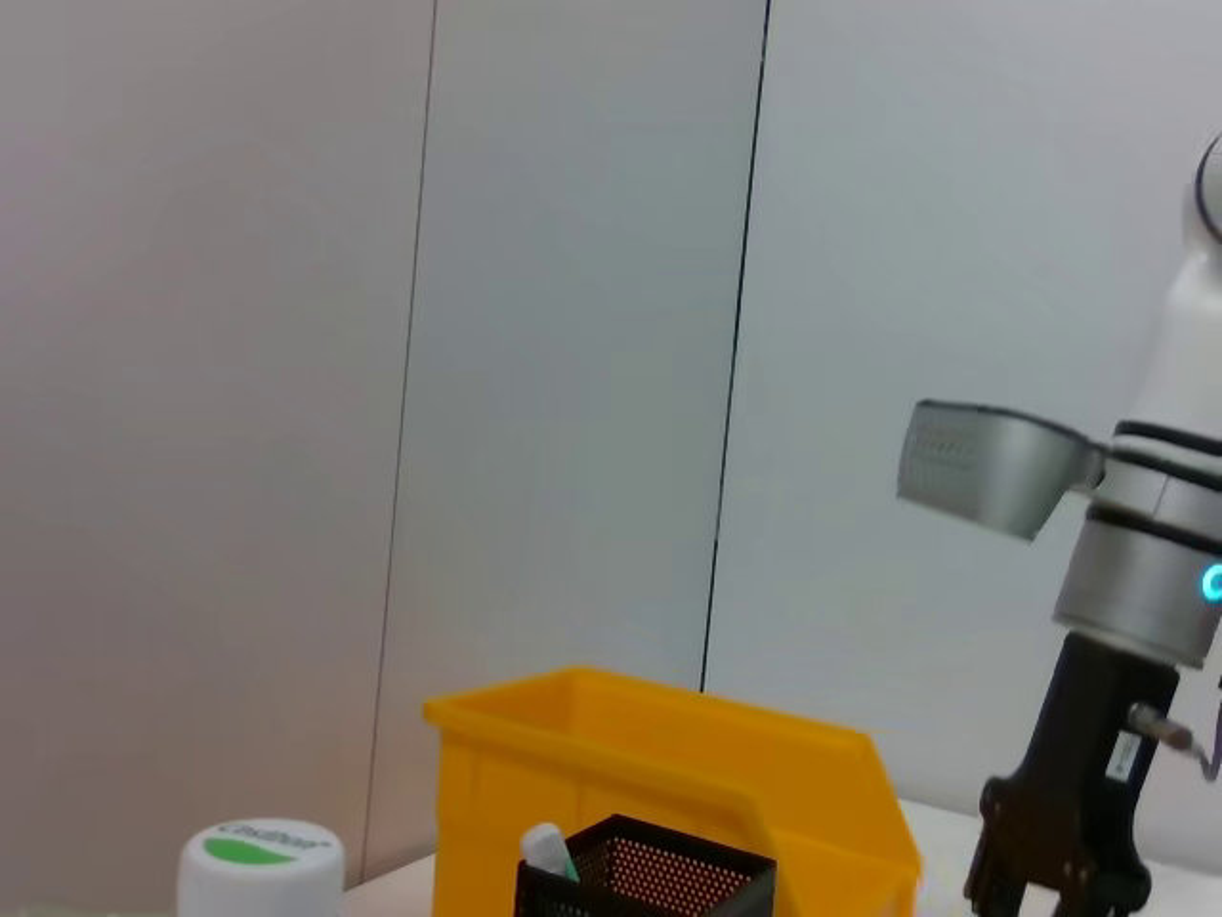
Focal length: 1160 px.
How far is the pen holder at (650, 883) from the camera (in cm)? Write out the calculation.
Real size: about 9.9 cm
Opposite edges: (518, 865), (774, 865)
Apparent size = 774 - 518 = 256 px
Depth = focal length * real size / apparent size = 1160 * 9.9 / 256 = 44.9 cm
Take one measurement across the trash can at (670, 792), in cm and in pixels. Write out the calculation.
Real size: about 22.6 cm
Opposite edges: (438, 792), (892, 792)
Apparent size = 892 - 438 = 454 px
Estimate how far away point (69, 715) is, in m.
0.495
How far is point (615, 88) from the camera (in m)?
0.796
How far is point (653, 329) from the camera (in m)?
0.870
